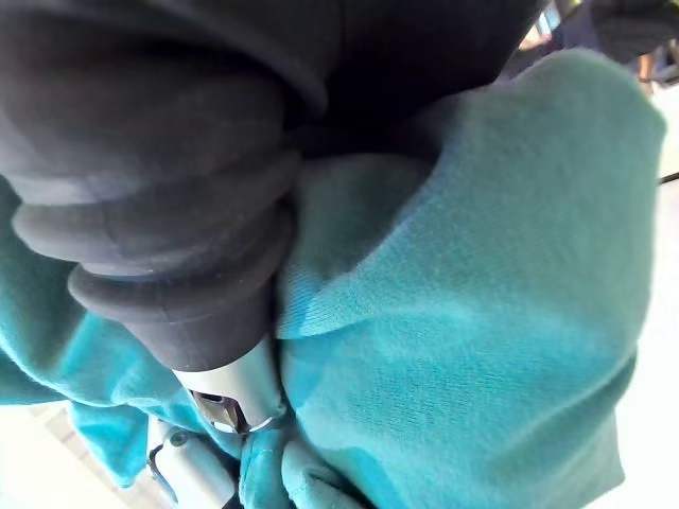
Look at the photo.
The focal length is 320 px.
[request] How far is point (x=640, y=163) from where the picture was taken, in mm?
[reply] 63 millimeters.
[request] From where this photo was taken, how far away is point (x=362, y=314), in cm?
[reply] 6.2 centimeters.
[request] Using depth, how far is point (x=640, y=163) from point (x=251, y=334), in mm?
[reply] 85 millimeters.
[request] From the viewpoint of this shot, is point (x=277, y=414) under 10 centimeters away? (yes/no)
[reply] Yes.
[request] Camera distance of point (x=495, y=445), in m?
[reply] 0.068 meters.
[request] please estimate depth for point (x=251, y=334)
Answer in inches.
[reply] 2.5 inches.
